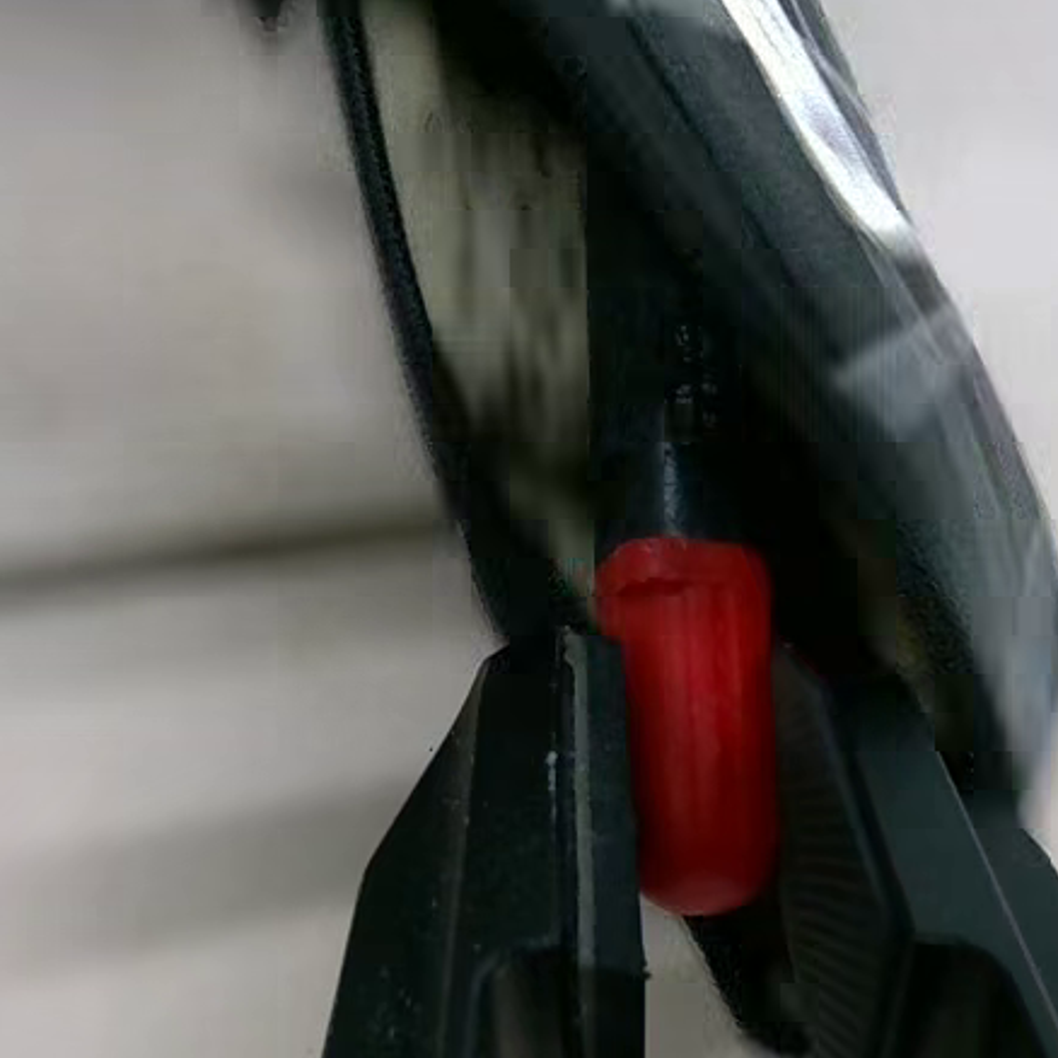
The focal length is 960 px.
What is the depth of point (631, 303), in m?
0.10
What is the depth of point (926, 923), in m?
0.06
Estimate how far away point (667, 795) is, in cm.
8.1
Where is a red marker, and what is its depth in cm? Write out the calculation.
Pixel: (684, 752)
Edge pixels: (681, 538), (698, 915)
Span in the image = sqrt((698 - 681)**2 + (915 - 538)**2) = 377 px
Actual span ~ 3.3 cm
Distance from the camera = focal length * actual span / span in the image = 960 * 3.3 / 377 = 8.4 cm
